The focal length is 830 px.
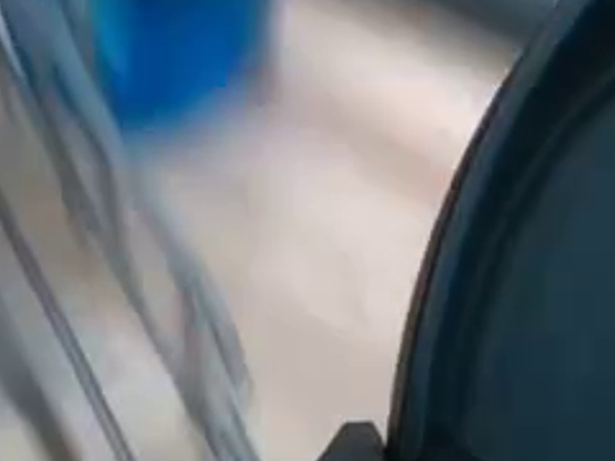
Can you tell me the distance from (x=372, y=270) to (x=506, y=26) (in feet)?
0.421

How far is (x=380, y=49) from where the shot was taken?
0.331 m

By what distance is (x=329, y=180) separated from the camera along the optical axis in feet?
0.974

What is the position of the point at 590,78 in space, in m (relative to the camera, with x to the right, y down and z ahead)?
(0.041, -0.022, 0.123)

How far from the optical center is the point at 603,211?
12.6 centimetres

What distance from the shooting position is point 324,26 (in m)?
0.336

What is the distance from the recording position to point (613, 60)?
0.124 metres

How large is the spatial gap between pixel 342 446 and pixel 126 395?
0.553 feet

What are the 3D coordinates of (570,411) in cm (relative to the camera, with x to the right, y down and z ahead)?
(4.0, 2.7, 12.2)

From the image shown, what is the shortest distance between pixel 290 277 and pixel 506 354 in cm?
15.8

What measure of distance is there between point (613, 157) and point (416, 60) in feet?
0.689

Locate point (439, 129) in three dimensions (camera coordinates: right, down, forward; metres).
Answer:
(0.049, -0.037, 0.311)

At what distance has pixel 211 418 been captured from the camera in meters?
0.246

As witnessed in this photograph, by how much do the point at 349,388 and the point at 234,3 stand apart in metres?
0.145

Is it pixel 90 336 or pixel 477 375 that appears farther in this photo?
pixel 90 336

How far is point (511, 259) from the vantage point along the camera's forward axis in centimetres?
12.1

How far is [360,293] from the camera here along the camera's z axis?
0.273m

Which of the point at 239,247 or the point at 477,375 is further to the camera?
the point at 239,247

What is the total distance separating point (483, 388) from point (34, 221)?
202mm

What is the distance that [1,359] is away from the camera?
0.834ft
